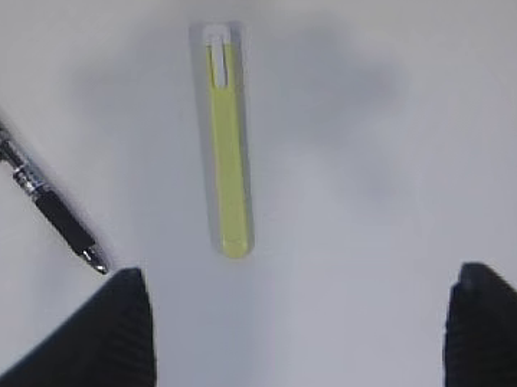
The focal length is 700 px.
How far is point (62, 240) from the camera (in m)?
0.39
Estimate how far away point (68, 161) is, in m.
0.39
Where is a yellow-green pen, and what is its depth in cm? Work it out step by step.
Location: (226, 140)
Opposite edges: (218, 25), (237, 258)
Span in pixels = √((237 − 218)² + (258 − 25)²) = 234 px
Actual span ≈ 12.8 cm
Depth = focal length × actual span / span in pixels = 700 × 12.8 / 234 = 38.3 cm
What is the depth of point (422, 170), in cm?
38.5
